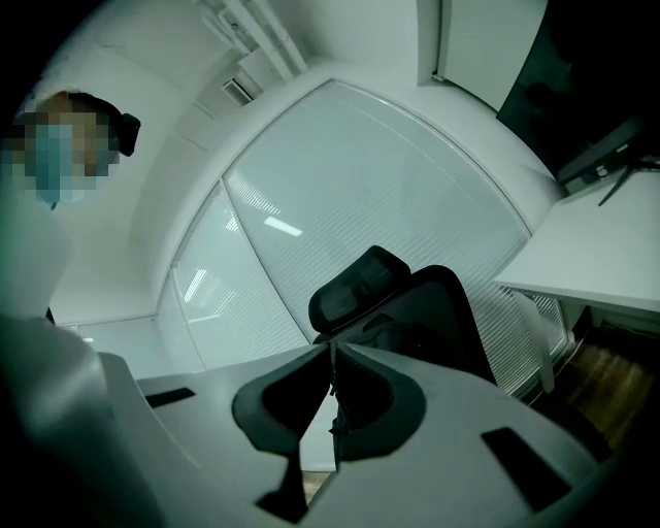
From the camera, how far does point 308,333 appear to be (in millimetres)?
711

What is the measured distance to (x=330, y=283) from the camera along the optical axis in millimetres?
560

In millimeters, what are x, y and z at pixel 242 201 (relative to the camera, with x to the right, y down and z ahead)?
(-585, -414, 903)

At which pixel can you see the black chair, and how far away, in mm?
[438, 314], 360 mm

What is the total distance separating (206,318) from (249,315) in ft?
1.68

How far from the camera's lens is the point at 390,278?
428 millimetres

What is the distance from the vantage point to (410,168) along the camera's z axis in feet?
1.98

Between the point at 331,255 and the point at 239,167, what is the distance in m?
1.00

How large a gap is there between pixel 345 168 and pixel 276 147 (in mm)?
542

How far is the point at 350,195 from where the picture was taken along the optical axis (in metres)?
0.69

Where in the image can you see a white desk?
(609,248)

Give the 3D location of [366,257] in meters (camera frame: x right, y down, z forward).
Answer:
(0.110, -0.023, 0.485)

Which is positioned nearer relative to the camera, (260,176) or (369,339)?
(369,339)

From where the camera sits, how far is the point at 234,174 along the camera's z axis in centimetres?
96.3

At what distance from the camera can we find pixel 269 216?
0.82m

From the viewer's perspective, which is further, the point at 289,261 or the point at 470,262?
the point at 289,261

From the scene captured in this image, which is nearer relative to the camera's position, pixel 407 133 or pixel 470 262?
pixel 470 262

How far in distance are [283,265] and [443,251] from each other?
29.16 inches

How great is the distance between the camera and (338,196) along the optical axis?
0.70 m
